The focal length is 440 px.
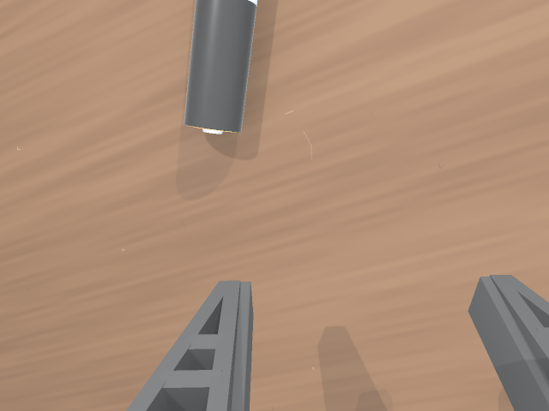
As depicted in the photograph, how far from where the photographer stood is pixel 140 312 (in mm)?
169

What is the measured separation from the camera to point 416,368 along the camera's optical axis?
14.5cm

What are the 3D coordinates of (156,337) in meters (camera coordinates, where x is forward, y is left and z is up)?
(0.169, 0.046, -0.051)

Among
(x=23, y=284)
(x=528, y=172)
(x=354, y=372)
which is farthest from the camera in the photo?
(x=23, y=284)

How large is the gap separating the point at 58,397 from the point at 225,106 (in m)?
0.15

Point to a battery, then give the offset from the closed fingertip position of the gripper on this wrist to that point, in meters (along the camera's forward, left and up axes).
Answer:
(220, 64), offset (0.026, 0.036, 0.062)

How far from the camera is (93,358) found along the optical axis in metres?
0.18

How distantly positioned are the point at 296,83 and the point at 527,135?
7.0 centimetres

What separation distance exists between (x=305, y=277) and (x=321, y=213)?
2.3 cm

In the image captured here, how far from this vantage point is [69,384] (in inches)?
7.21

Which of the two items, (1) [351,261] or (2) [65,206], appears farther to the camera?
(2) [65,206]

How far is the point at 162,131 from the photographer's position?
15.4 cm

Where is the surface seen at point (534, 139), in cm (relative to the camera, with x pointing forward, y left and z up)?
(12.5, -7.5, 1.9)

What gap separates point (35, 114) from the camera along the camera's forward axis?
0.546 feet

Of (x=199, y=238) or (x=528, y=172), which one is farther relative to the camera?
(x=199, y=238)

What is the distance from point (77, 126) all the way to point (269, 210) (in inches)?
3.12

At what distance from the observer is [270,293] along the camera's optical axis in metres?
0.15

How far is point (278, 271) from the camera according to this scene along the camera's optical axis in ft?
0.50
